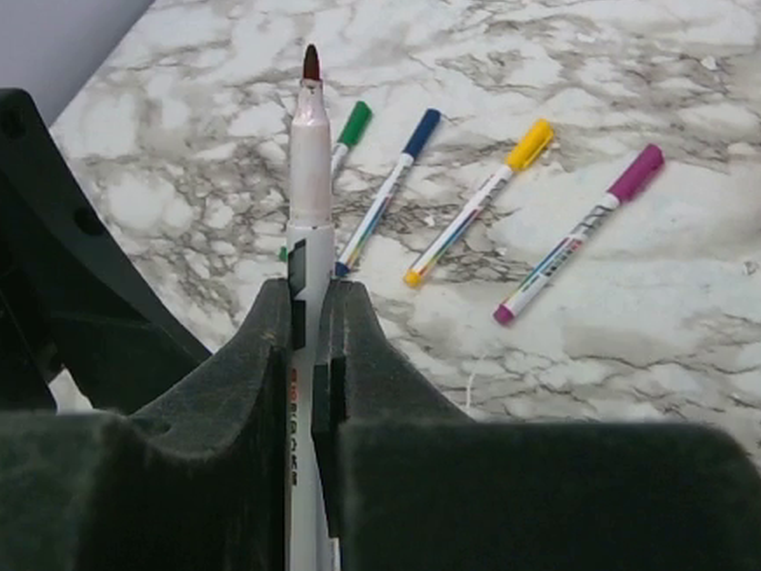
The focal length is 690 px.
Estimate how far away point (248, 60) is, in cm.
64.2
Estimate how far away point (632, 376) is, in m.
0.34
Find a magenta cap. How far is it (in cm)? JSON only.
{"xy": [632, 180], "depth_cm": 40.1}
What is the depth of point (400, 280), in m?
0.43
